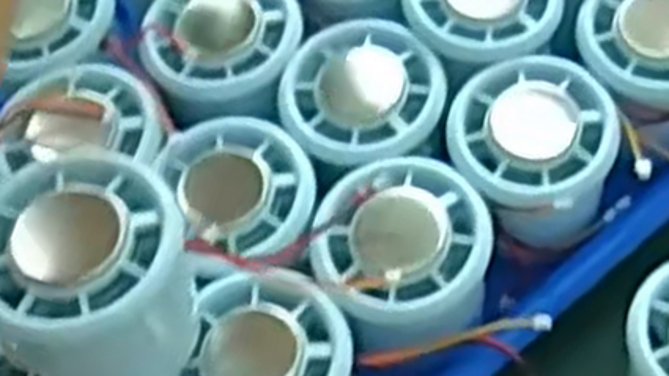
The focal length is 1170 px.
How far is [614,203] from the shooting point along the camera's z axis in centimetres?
41.4

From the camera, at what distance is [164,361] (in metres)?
0.360

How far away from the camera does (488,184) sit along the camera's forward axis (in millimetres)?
382

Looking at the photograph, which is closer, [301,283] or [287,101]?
[301,283]

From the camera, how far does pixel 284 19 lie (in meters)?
0.425

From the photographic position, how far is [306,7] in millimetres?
436

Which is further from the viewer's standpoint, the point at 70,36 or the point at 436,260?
the point at 70,36

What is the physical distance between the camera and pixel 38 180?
1.096 ft

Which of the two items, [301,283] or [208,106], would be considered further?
[208,106]

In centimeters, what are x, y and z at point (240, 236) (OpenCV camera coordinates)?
(-3.0, 1.5, 38.8)

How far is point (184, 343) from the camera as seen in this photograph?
361 millimetres

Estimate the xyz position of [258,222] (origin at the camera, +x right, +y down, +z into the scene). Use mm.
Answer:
(-24, 11, 390)

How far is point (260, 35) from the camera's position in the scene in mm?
423

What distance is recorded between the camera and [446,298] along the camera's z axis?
0.367 meters

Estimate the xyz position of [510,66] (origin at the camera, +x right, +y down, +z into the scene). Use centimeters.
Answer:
(6.0, -4.1, 39.7)

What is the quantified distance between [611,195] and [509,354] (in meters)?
0.076

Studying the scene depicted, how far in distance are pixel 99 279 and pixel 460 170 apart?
12.6 centimetres

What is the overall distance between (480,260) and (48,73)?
6.52 inches

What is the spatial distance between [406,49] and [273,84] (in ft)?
0.158

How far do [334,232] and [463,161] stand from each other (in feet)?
0.161
